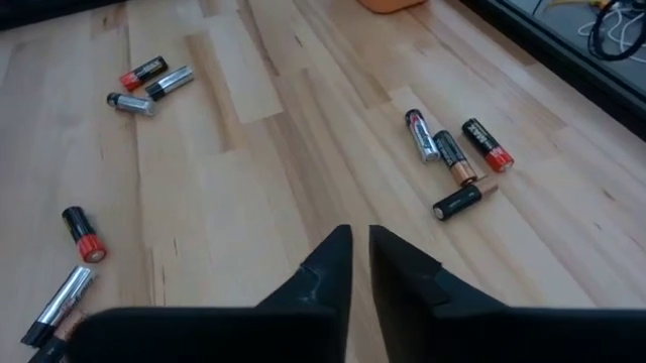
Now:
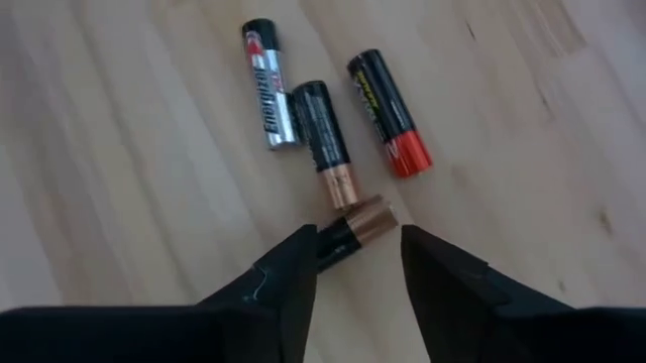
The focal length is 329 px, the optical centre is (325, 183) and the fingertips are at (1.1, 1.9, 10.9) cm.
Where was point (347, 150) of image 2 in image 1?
[465, 157]
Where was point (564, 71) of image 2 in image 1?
[562, 135]
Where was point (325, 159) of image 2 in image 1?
[457, 157]
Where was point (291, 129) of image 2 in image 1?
[436, 148]
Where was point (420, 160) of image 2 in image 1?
[507, 158]
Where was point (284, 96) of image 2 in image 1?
[430, 137]
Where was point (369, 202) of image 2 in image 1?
[483, 177]
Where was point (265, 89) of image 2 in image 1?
[422, 133]
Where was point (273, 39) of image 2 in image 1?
[421, 116]
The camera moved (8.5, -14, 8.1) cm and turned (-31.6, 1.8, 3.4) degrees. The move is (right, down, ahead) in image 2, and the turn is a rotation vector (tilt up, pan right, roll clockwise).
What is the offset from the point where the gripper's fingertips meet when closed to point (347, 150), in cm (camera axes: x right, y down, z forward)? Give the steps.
Same point in image 1: (465, 157)
Lens distortion: small
Without the rotation = (465, 157) rotated by (31.6, -1.8, -3.4) degrees = (476, -66)
Parallax in y = -66 - 150 = -216 px
Pixels from centre = -66 - 183 = -249 px
Depth = (focal length × move down - pixels from centre × move ahead) / parallax = (329 × (-14) - (-249) × 8.1) / (-216) = (-4606 - (-2016.9)) / (-216) = -2589.1 / (-216) = 12.0 cm
Right of the camera = (x - centre x) × depth / focal length = (347 - 325) × 12.0 / 329 = 0.8 cm
Down from the camera = (y - centre y) × depth / focal length = (150 - 183) × 12.0 / 329 = -1.2 cm
From the fingertips = (right, down, depth) - fingertips = (0.8, -1.2, 12.0) - (1.1, 1.9, 10.9) = (-0.3, -3.1, 1.1) cm
Is that point where the fingertips would close? no
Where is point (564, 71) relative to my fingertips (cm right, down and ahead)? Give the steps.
Same point in image 1: (562, 135)
Lens distortion: small
Without the rotation = (562, 135) rotated by (31.6, -1.8, -3.4) degrees = (604, -108)
Parallax in y = -108 - 71 = -179 px
Pixels from centre = -108 - 183 = -291 px
Depth = (focal length × move down - pixels from centre × move ahead) / parallax = (329 × (-14) - (-291) × 8.1) / (-179) = (-4606 - (-2357.1)) / (-179) = -2248.9 / (-179) = 12.6 cm
Right of the camera ≈ 9.3 cm
Down from the camera ≈ -4.4 cm
From the fingertips = (right, down, depth) - fingertips = (9.3, -4.4, 12.6) - (1.1, 1.9, 10.9) = (8.2, -6.3, 1.7) cm
Is that point where the fingertips would close? no
